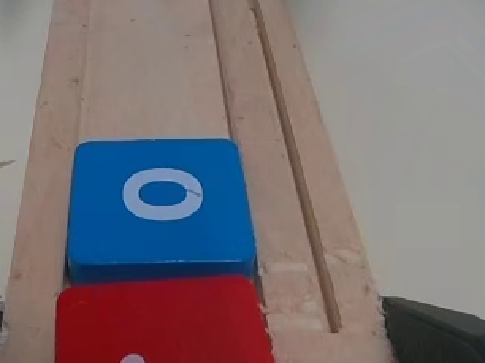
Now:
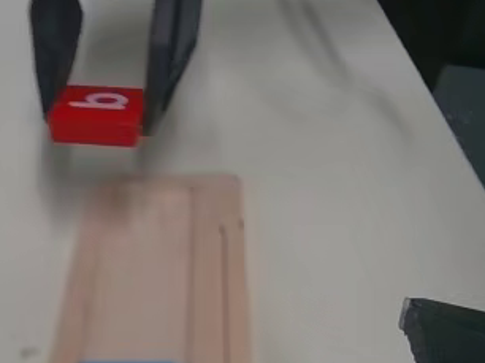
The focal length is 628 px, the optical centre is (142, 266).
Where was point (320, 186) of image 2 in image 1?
out of view
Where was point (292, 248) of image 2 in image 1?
[349, 18]
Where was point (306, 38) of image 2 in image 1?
out of view
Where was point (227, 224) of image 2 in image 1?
out of view
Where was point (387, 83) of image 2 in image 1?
out of view
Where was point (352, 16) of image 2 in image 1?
out of view
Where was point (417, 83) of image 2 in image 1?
out of view
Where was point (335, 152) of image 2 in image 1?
out of view
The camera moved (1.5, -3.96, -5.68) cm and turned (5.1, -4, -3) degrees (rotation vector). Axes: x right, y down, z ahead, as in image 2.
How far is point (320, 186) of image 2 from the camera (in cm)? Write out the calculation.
In image 1: out of view, so can't triangulate
Estimated depth ≈ 23.9 cm
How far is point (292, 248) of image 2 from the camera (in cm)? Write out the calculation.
In image 1: (349, 18)
Lens distortion: small
Without the rotation = (349, 18) rotated by (-5.1, 4, 3) degrees = (403, 87)
Shift in y = 87 − 248 = -161 px
Pixels from centre = 87 − 266 = -179 px
Depth = (focal length × move down − pixels from centre × move ahead) ÷ shift = (628 × (-3.96) − (-179) × (-5.68)) ÷ (-161) = (-2486.88 − 1016.72) ÷ (-161) = -3503.6 ÷ (-161) = 21.8 cm
